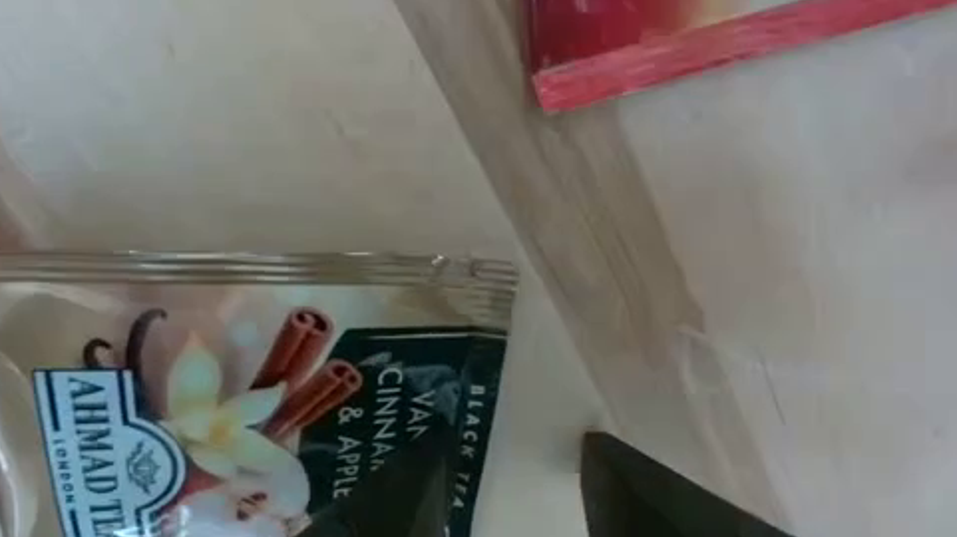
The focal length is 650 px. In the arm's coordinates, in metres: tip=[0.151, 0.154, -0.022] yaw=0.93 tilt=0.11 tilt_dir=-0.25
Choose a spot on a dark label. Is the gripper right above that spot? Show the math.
Dark label: at (430, 396)
Spot straight below the gripper: (510, 453)
Gap right in the picture: about -0.013 m
Gap up in the picture: about 0.019 m
Picture right, in the arm's axes = (cos(yaw), sin(yaw)) = (cos(0.93), sin(0.93)) = (0.598, 0.802)
Picture up, in the arm's axes = (-sin(yaw), cos(yaw)) = (-0.802, 0.598)
Move = gap right * picture right + gap up * picture up = -0.013 * (0.598, 0.802) + 0.019 * (-0.802, 0.598) = (-0.023, 0.001) m
Goal = tip + move = (0.151, 0.154) + (-0.023, 0.001) = (0.128, 0.155) m
Length of the move = sqrt((-0.023)^2 + 0.001^2) = 0.023 m
Lined up (within 0.02 m)? 0.023 >= 0.02, so no
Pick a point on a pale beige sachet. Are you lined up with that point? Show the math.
Pale beige sachet: at (190, 410)
Spot straight below the gripper: (510, 453)
Gap right in the picture: about -0.045 m
Gap up in the picture: about 0.020 m
Picture right, in the arm's axes = (cos(yaw), sin(yaw)) = (cos(0.93), sin(0.93)) = (0.598, 0.802)
Picture up, in the arm's axes = (-sin(yaw), cos(yaw)) = (-0.802, 0.598)
Move = gap right * picture right + gap up * picture up = -0.045 * (0.598, 0.802) + 0.020 * (-0.802, 0.598) = (-0.043, -0.024) m
Goal = tip + move = (0.151, 0.154) + (-0.043, -0.024) = (0.108, 0.130) m
Length of the move = sqrt((-0.043)^2 + (-0.024)^2) = 0.049 m
Lined up (within 0.02 m)? 0.049 >= 0.02, so no
